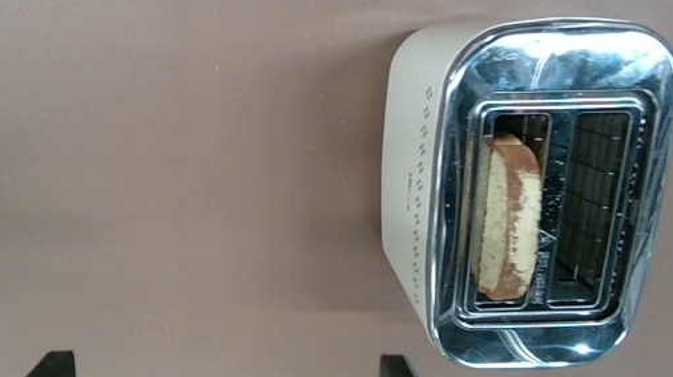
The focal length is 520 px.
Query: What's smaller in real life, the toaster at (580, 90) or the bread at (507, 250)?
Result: the bread
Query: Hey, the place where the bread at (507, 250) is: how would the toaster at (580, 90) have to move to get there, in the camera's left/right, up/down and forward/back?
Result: 4.4 centimeters left, 9.9 centimeters down, 0.4 centimeters forward
